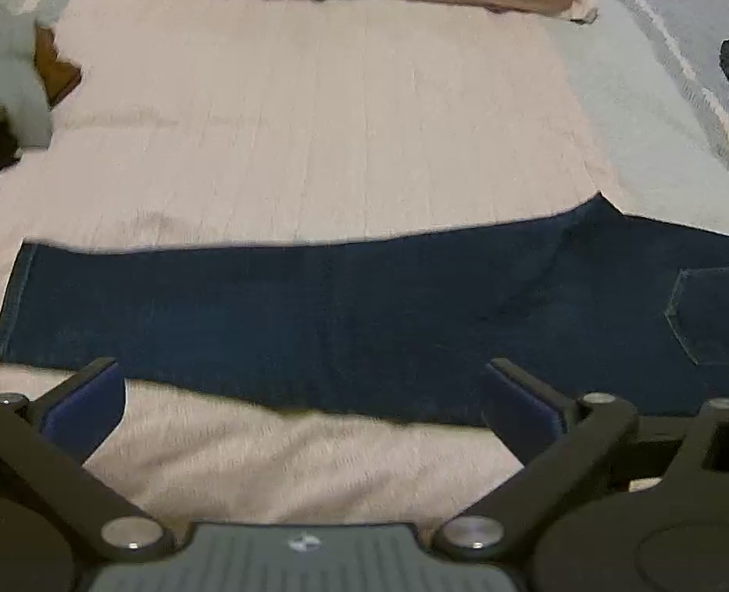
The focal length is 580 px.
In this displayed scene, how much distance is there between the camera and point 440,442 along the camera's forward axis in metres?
0.456

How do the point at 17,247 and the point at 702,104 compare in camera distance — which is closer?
the point at 17,247

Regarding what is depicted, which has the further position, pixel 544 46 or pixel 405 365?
pixel 544 46

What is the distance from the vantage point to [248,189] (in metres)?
0.617

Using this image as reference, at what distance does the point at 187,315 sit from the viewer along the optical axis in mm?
498

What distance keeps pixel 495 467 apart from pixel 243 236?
32.6 centimetres

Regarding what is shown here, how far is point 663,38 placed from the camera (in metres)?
0.897

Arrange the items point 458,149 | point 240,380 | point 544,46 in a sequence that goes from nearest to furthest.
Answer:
1. point 240,380
2. point 458,149
3. point 544,46

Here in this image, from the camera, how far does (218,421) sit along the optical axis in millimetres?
446

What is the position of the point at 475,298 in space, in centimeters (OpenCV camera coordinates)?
(10.0, 0.3, 52.3)

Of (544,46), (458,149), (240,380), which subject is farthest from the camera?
(544,46)

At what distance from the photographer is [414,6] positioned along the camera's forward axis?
880 millimetres

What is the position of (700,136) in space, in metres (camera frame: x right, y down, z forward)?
(0.497, -0.217, 0.733)

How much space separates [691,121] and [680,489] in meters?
0.863

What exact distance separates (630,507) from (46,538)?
0.072 meters

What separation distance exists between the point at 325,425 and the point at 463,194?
30.7cm

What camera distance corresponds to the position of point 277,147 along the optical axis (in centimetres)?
66.0

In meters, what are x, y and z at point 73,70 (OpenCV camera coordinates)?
(-0.415, -0.319, 0.719)

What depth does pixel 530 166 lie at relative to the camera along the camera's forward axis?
663mm

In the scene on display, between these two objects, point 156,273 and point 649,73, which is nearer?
point 156,273

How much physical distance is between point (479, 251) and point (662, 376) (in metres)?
0.213

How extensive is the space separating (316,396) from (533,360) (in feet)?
0.621

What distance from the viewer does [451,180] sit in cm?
63.9
